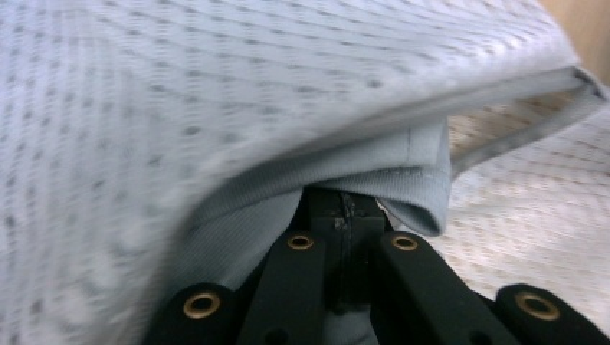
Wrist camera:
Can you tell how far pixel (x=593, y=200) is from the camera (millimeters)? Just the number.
118

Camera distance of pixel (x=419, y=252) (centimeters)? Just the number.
6.8

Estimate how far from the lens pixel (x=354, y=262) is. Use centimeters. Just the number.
7.9

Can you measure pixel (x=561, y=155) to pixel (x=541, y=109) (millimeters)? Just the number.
20

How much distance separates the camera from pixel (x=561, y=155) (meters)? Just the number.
0.120

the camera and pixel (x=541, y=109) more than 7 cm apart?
Yes

